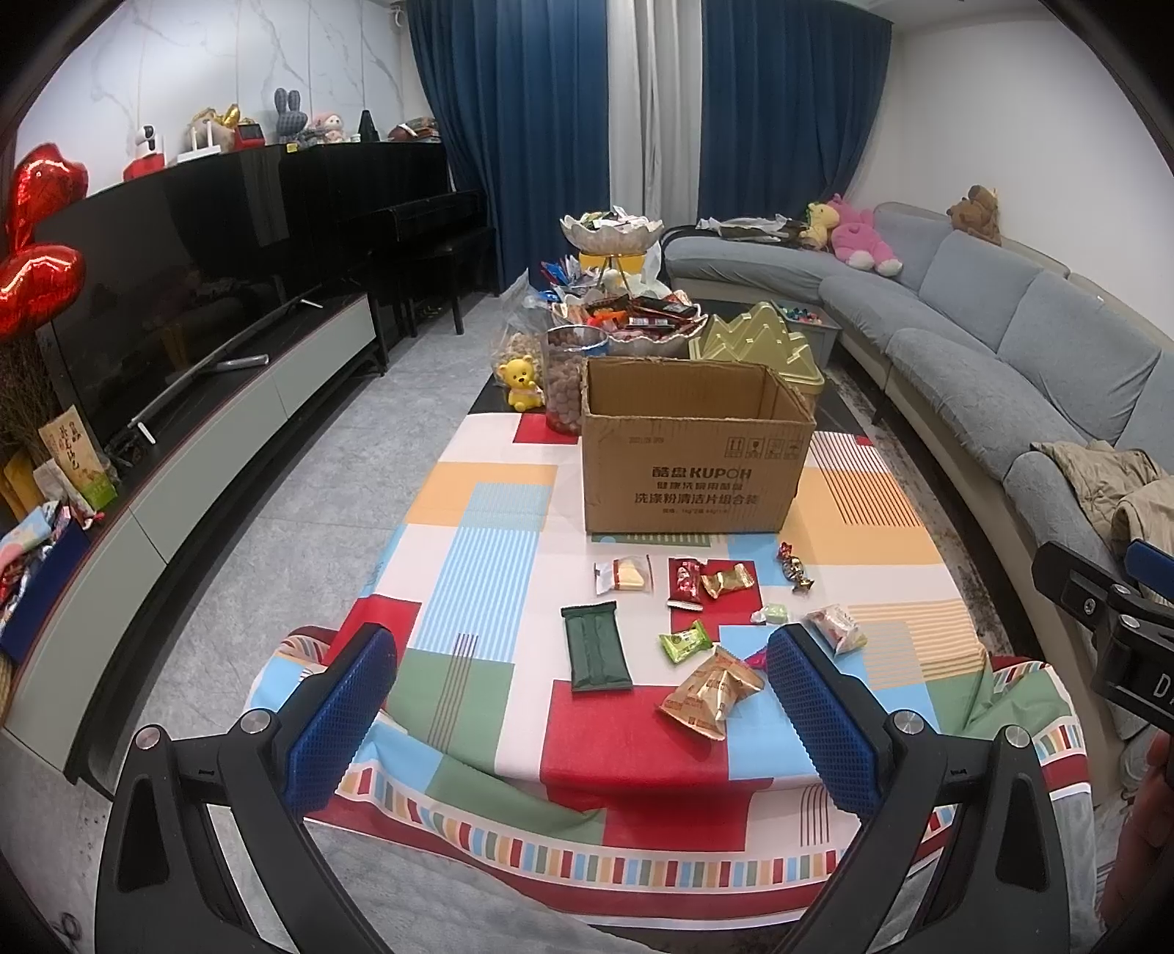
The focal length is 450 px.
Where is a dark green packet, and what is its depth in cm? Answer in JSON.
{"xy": [593, 637], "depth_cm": 40.1}
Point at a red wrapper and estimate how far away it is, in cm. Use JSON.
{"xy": [682, 571], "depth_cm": 44.7}
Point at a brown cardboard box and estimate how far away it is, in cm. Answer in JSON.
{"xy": [687, 445], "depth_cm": 42.0}
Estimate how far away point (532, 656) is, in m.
0.398
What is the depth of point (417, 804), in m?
0.269
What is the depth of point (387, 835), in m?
0.229
